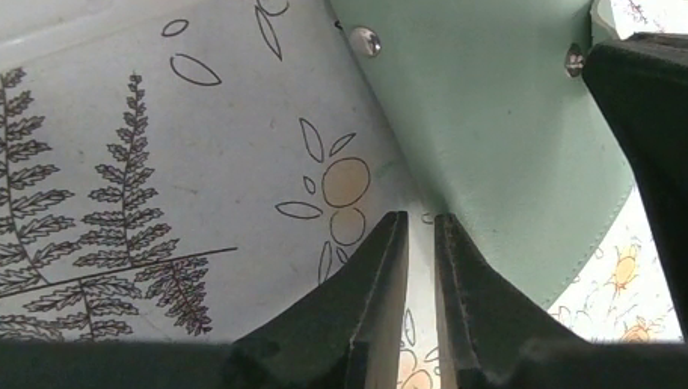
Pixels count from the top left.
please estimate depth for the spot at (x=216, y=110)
Depth: 12.2 cm.

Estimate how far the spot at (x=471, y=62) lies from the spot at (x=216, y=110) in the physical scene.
That's roughly 5.5 cm.

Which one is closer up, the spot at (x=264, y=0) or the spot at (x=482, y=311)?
Should be the spot at (x=482, y=311).

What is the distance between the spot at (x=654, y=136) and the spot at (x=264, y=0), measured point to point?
That's roughly 8.4 cm.

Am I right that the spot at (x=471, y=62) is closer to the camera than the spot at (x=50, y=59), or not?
no

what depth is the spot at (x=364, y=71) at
I'd say 13.5 cm.

